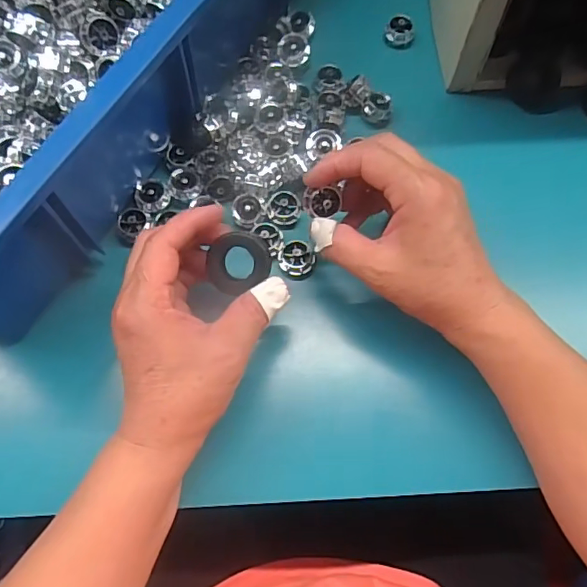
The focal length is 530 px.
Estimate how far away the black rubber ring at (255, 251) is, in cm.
31.1
